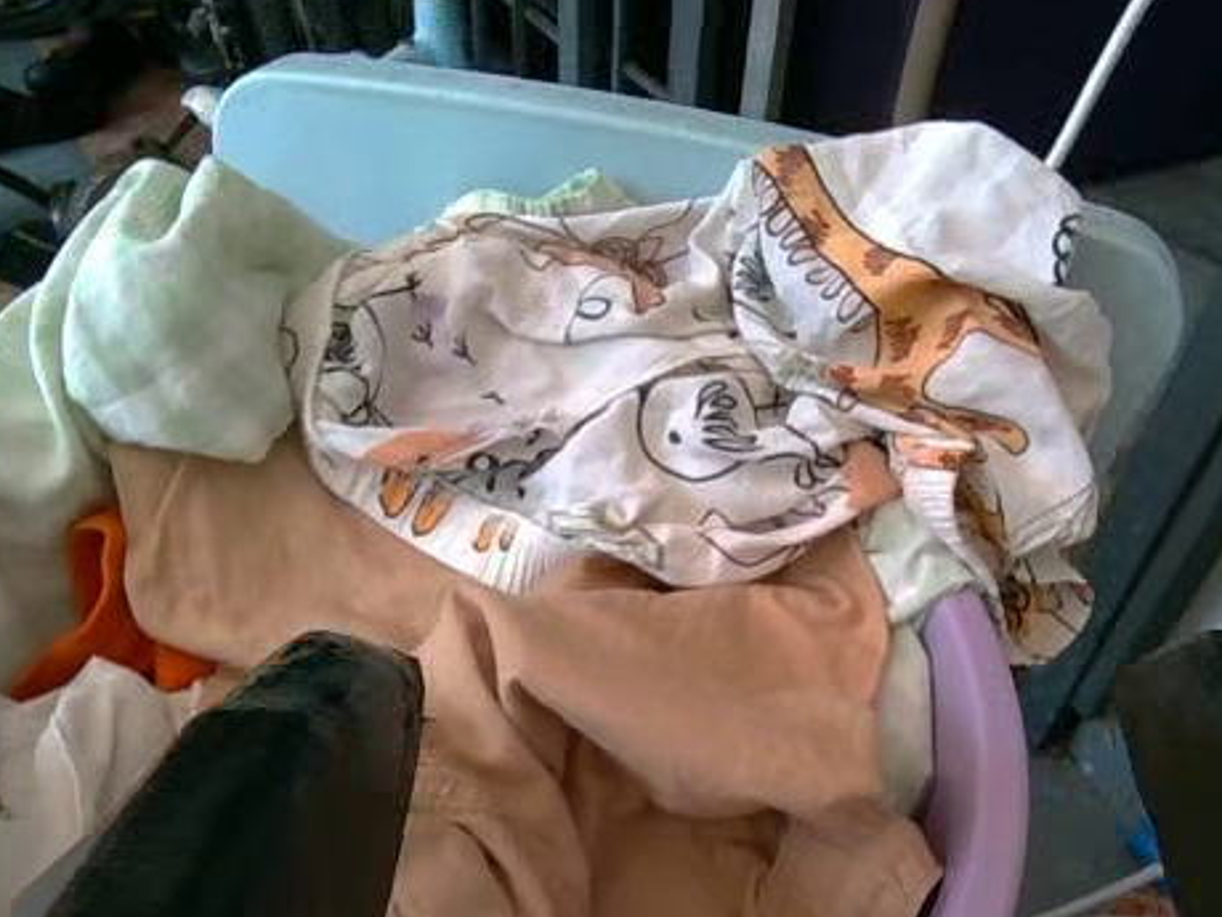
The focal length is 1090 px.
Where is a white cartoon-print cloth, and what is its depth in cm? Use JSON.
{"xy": [681, 389], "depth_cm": 34.0}
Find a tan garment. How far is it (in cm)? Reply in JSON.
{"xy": [657, 899], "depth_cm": 28.6}
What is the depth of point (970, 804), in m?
0.286
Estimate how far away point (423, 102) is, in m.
0.397
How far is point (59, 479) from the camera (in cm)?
32.4
